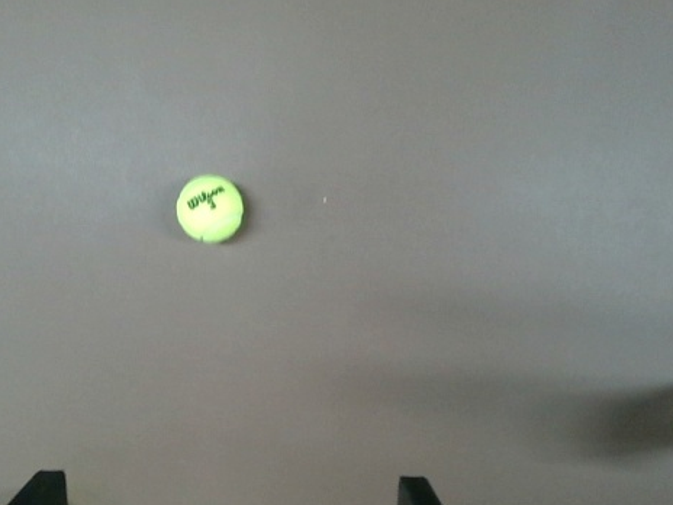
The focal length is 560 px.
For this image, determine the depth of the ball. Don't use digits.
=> five hundred sixty-three millimetres
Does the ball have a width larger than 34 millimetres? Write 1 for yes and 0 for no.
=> 1
